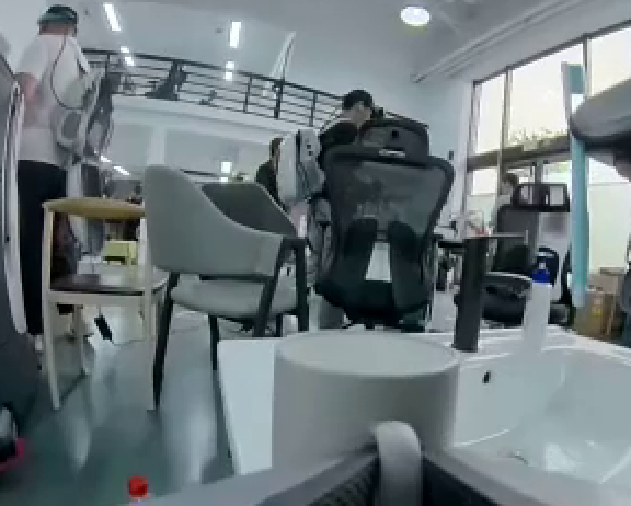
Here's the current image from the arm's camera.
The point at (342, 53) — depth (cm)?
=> 593.2 cm
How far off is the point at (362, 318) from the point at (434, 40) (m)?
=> 6.781 m
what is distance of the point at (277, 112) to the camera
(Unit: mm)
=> 6073 mm
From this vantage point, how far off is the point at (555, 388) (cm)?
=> 44.4 cm
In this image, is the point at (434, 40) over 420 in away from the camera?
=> no
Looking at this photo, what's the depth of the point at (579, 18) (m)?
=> 3.521 m
